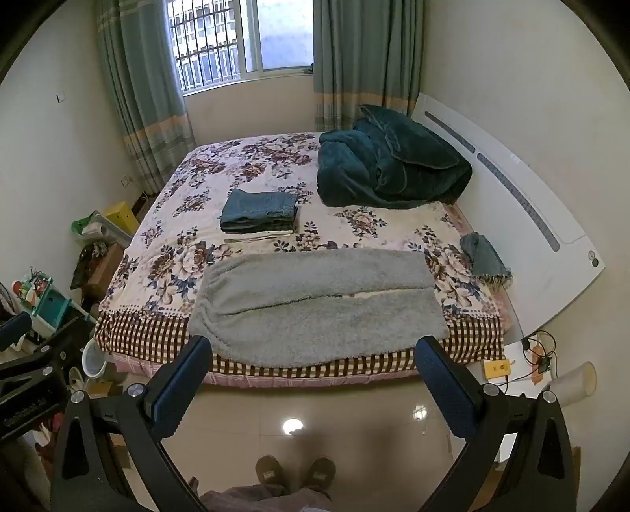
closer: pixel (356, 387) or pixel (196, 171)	pixel (356, 387)
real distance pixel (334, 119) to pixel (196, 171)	114.4 cm
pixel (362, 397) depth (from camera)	99.1 cm
